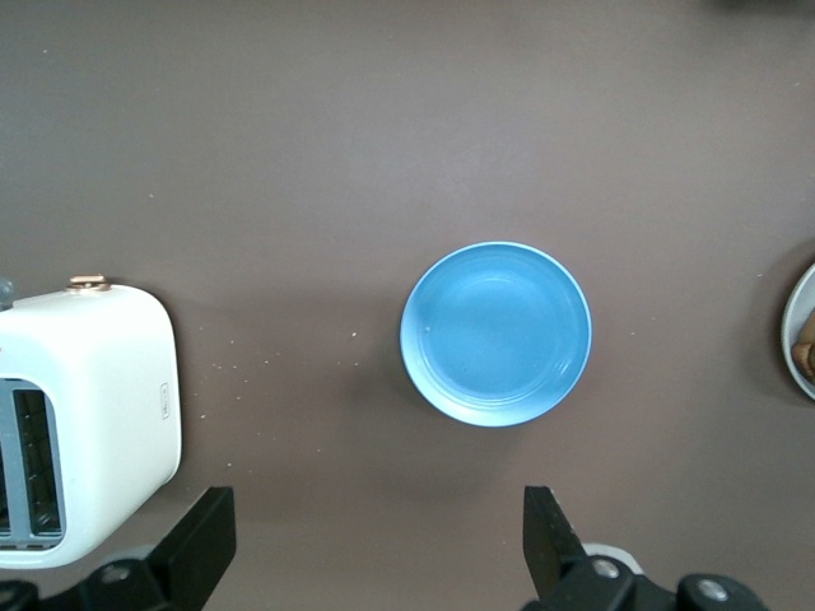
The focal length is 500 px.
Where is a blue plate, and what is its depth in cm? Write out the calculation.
Position in the image: (497, 318)
Edge pixels: (401, 334), (591, 334)
Apparent size = 591 − 401 = 190 px
Physical size ≈ 19.7 cm
Distance = focal length × physical size ÷ apparent size = 500 × 19.7 ÷ 190 = 51.8 cm
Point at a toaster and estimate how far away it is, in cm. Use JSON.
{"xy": [89, 369], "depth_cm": 39.8}
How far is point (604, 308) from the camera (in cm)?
53.4
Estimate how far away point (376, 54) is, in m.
0.491
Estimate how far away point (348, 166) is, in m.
0.510
